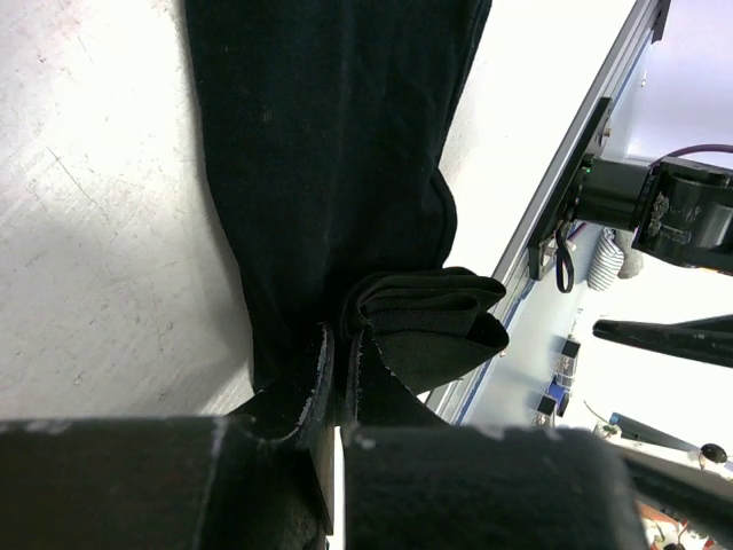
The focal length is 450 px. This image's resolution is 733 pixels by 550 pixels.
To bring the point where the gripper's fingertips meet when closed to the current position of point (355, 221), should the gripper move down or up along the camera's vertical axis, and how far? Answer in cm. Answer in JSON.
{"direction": "up", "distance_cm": 3.8}

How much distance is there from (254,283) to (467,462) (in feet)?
0.35

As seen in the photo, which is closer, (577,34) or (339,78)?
(339,78)

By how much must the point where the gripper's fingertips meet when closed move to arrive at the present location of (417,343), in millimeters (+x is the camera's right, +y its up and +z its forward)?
(27, -8, 33)

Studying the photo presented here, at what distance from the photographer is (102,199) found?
0.09 metres

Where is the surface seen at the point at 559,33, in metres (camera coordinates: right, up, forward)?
(0.126, 0.159, 0.288)

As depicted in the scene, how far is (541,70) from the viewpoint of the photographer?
0.925 ft

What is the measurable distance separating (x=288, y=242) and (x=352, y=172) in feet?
0.12

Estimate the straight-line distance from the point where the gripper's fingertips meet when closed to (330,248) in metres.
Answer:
0.03

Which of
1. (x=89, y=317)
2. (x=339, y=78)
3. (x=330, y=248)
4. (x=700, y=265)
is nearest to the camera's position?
(x=89, y=317)

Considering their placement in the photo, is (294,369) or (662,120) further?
(662,120)

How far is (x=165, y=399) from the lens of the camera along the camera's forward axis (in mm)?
123

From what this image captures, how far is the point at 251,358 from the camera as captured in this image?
5.76 inches

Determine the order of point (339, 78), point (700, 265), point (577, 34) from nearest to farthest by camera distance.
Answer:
point (339, 78) < point (577, 34) < point (700, 265)

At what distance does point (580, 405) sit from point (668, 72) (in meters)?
0.76

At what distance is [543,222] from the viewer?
0.40m

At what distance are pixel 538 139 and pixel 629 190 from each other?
5.40 inches

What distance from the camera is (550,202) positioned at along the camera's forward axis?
0.40 meters

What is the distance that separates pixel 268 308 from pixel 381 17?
0.315ft

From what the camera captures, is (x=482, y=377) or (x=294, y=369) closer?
(x=294, y=369)

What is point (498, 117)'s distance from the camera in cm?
24.9

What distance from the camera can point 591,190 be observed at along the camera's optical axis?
41.3cm

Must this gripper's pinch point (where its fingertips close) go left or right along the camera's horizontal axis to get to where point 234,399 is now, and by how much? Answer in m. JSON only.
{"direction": "left", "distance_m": 0.037}

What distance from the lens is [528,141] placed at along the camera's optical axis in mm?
305

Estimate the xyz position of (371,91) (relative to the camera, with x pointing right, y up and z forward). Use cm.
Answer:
(0.2, 6.2, 14.8)

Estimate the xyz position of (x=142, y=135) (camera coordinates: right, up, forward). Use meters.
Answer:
(-0.048, 0.031, 0.096)

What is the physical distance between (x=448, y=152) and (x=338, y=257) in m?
0.09
